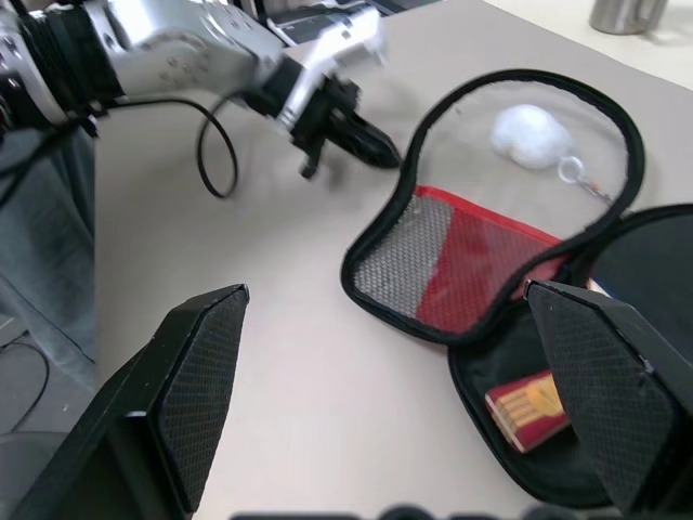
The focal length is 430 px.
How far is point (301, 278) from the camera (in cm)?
31.9
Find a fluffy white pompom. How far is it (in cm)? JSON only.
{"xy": [527, 135], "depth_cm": 35.6}
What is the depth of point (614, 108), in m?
0.379
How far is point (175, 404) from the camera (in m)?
0.065
